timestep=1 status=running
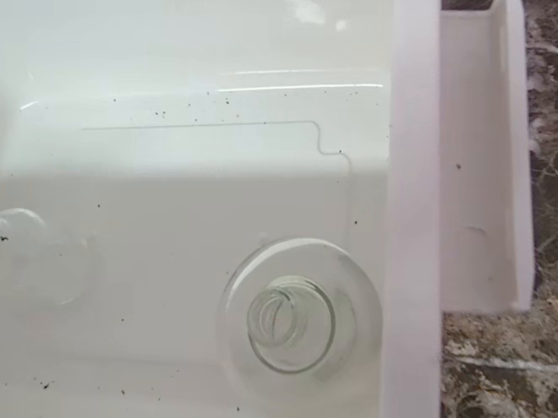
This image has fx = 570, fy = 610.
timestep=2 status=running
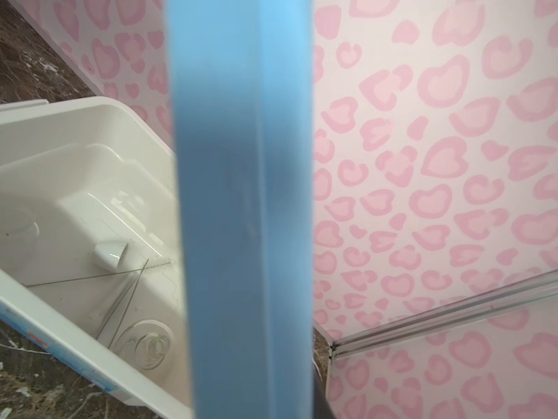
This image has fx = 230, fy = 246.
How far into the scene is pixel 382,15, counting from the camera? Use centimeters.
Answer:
37cm
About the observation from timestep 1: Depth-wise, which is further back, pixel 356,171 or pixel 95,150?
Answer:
Pixel 95,150
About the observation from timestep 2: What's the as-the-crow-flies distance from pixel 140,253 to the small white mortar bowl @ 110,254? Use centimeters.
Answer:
7cm
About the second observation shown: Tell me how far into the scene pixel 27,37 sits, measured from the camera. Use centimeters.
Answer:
46cm
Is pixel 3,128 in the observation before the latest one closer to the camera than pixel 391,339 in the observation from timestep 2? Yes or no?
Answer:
Yes
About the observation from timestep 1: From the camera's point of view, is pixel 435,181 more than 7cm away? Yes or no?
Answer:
Yes
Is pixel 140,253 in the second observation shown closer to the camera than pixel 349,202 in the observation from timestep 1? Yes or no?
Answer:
No
